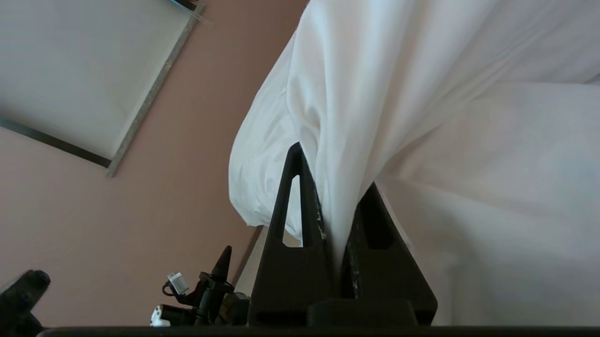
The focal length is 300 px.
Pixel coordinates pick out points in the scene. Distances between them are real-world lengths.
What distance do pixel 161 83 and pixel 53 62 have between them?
17.67 inches

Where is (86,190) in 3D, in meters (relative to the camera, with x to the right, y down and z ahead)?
(-1.056, 0.105, 1.465)

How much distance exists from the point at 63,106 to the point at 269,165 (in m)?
1.192

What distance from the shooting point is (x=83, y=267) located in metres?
1.495

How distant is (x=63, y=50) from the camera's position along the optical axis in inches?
53.83

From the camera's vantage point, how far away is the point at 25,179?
136.1 cm

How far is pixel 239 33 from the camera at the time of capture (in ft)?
5.601

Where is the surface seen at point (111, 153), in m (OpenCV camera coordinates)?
(-0.948, -0.076, 1.492)

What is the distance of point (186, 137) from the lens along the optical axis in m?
1.633

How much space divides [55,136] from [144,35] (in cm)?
64.1

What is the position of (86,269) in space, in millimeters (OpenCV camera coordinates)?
(-1085, 508, 1501)

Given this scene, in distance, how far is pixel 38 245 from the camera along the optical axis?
4.621ft

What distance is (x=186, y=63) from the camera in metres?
1.595

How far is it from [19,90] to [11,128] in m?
0.177

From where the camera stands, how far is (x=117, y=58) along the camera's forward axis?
1459 mm

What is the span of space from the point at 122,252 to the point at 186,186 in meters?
0.466

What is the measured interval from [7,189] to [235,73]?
119.8 cm

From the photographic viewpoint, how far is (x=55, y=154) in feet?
4.595
